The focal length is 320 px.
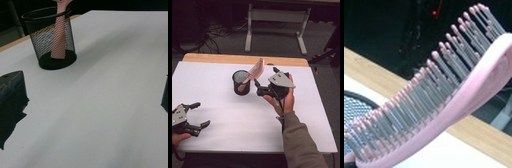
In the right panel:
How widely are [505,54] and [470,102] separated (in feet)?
0.10

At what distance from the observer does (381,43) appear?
1.70 m

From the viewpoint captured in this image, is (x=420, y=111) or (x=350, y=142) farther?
(x=350, y=142)

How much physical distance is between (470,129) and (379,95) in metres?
0.14

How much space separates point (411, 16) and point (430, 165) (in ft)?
4.66

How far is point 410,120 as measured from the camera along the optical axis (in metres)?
0.17

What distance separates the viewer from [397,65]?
1754 mm

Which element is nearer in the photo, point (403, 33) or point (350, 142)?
point (350, 142)

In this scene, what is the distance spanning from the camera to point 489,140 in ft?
1.54

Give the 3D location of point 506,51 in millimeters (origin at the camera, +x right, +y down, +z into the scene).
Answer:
(36, -15, 148)

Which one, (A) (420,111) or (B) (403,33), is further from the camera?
(B) (403,33)

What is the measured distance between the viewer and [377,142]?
0.580 feet

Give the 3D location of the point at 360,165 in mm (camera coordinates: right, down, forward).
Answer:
(-37, 45, 178)

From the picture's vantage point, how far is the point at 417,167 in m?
0.36

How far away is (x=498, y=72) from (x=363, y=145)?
0.09 meters

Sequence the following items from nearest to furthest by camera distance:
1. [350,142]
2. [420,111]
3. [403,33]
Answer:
1. [420,111]
2. [350,142]
3. [403,33]

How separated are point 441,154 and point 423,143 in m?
0.25

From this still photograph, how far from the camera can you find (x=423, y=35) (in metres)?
2.02

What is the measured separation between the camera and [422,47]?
2055mm

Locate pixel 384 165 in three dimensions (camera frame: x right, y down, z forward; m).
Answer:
(-0.022, 0.041, 0.162)

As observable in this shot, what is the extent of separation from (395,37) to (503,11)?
620 millimetres

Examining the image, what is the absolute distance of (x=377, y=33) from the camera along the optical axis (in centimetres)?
168.1

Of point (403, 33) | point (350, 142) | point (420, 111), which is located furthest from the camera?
point (403, 33)
